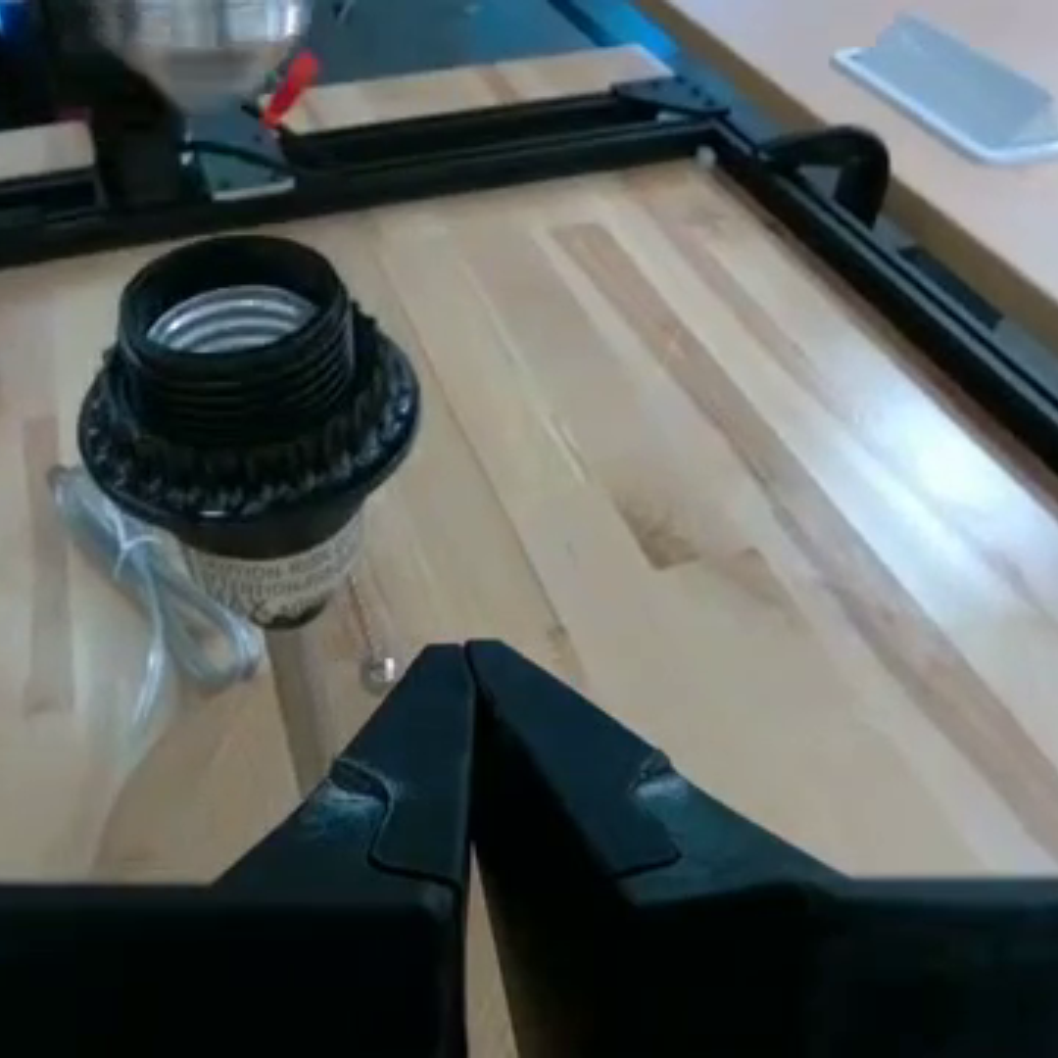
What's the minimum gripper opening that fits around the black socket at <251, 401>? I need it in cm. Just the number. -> 4.2
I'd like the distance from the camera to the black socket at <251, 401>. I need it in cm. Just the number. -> 13.3
